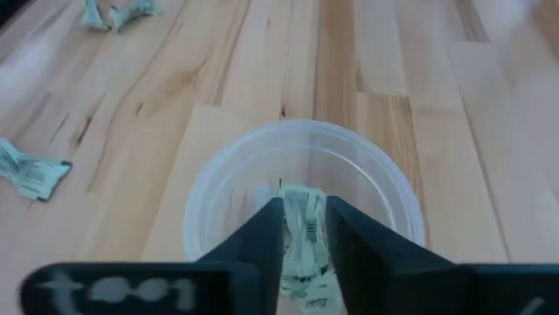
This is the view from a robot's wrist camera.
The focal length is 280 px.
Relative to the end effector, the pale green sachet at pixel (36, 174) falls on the left.
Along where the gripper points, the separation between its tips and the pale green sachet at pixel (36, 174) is 0.08 m.
